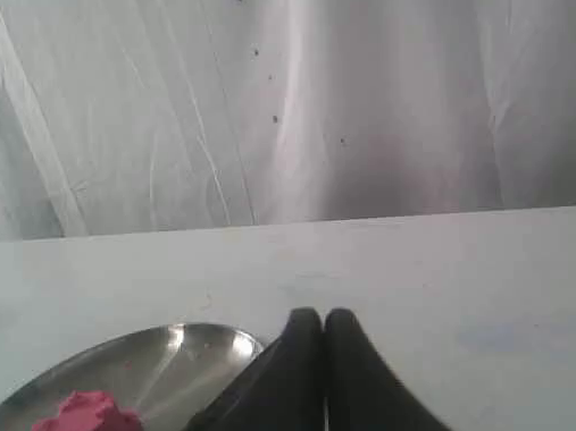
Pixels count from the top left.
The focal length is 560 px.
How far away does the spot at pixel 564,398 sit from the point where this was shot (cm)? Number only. 39.6
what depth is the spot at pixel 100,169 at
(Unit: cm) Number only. 103.8
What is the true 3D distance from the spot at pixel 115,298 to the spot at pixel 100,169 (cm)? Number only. 41.4
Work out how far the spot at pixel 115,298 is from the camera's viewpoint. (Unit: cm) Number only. 69.2
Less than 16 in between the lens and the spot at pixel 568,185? no
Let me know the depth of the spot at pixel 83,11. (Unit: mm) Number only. 922
